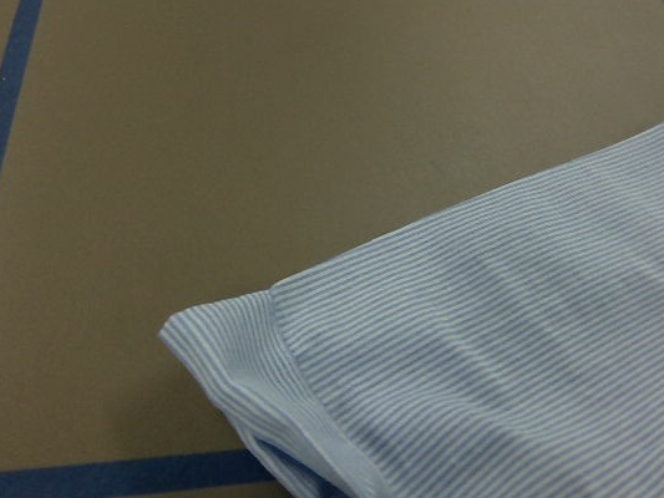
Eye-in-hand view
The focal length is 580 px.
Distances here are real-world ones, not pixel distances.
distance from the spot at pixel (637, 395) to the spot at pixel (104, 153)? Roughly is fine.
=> That's roughly 0.22 metres.
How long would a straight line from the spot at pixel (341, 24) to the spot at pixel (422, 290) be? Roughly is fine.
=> They're about 0.16 metres apart.
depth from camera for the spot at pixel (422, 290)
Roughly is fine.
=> The camera is 0.21 metres from the spot at pixel (422, 290).
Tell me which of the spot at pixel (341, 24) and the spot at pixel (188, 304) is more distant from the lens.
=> The spot at pixel (341, 24) lies farther out.
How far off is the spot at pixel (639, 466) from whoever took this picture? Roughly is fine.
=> Approximately 0.18 metres.
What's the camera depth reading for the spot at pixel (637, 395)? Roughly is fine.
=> The camera is 0.20 metres from the spot at pixel (637, 395).
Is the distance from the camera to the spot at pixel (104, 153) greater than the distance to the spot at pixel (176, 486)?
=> Yes.
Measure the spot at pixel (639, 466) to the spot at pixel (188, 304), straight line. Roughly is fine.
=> It's about 0.15 metres.
